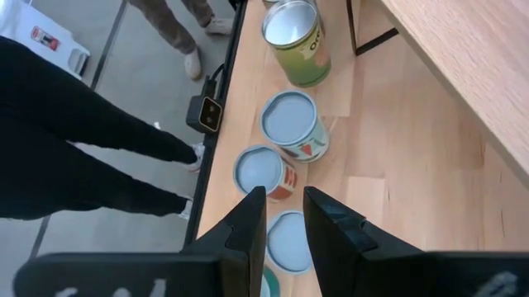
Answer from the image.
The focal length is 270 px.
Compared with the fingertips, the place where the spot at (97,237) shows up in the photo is lower.
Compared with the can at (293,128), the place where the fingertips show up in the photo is lower.
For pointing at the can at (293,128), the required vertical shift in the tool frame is down.
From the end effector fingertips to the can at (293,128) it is 18 centimeters.
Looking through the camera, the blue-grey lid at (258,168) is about 32 centimeters away.
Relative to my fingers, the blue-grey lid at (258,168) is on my left.
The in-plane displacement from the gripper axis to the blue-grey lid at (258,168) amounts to 2 centimeters left and 8 centimeters down.
